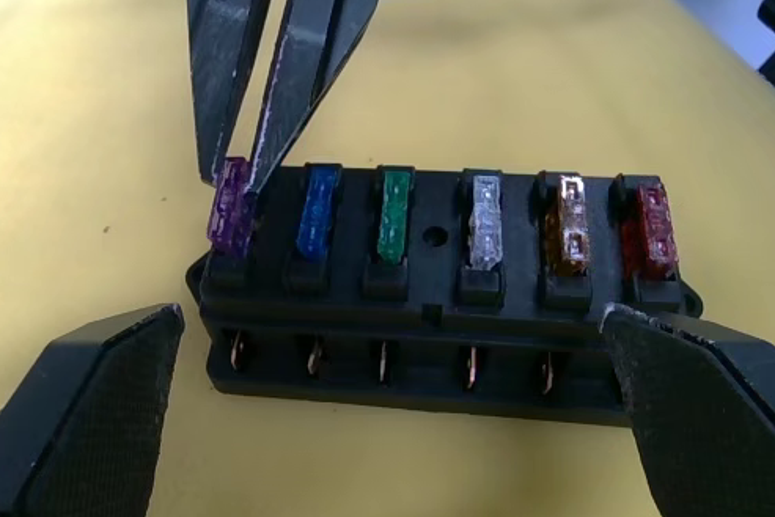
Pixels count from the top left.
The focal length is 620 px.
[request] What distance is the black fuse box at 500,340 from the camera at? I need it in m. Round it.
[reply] about 0.11 m
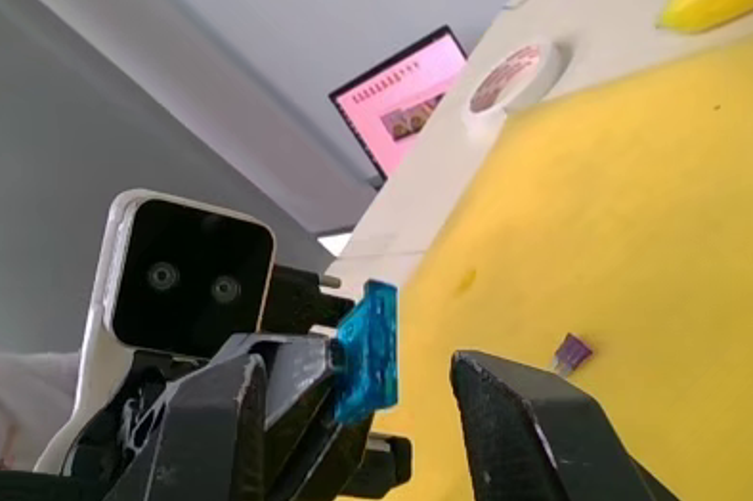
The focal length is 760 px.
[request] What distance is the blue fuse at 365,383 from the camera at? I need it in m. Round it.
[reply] about 0.10 m
